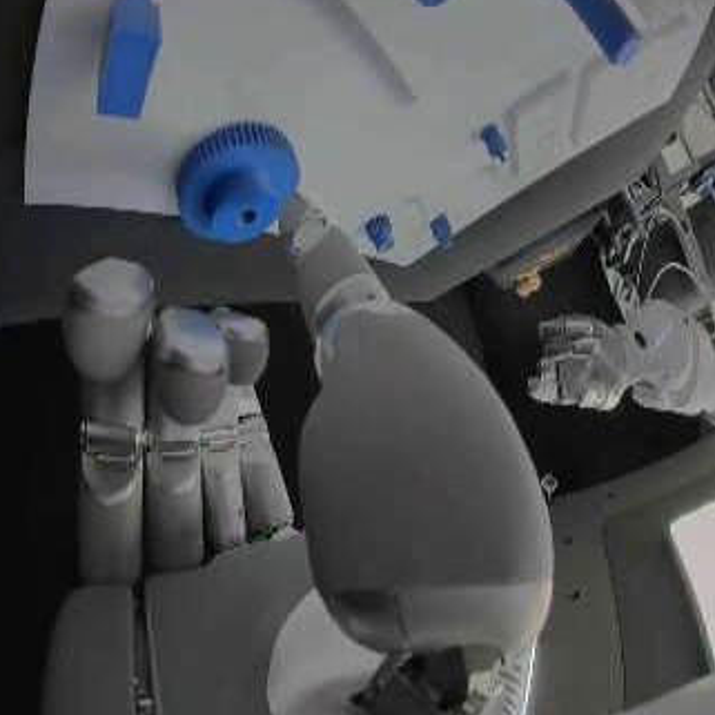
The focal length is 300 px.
Pixel (239, 94) and pixel (263, 154) differ in depth, and the closer of them is pixel (239, 94).
When pixel (312, 183) and pixel (90, 87) are compared by distance to the camera, the closer is pixel (90, 87).
As the crow flies, pixel (312, 183) to pixel (90, 87) is 12.4 centimetres.
The camera is separated from pixel (484, 219) by 37.1 centimetres.
Pixel (59, 165) lies at roughly 6.7 centimetres from the camera.
